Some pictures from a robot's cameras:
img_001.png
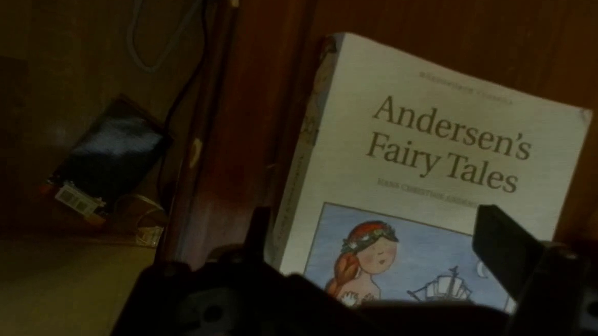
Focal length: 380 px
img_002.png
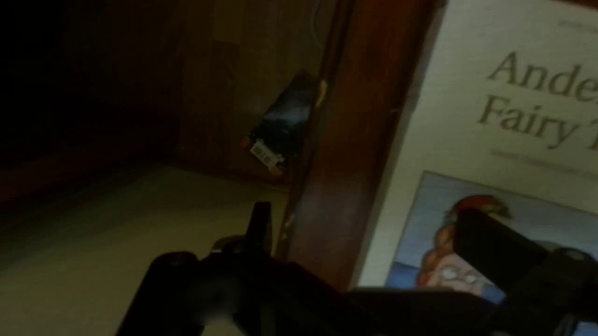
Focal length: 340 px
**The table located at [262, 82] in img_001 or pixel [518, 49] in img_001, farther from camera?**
pixel [518, 49] in img_001

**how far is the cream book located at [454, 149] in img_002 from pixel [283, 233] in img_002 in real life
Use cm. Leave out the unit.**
10

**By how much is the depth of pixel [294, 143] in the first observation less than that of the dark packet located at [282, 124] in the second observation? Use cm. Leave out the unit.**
51

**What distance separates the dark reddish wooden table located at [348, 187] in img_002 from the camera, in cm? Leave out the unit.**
18

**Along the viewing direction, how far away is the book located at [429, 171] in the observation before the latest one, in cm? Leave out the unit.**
18

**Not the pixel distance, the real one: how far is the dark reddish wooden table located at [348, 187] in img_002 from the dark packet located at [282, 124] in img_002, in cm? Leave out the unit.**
53

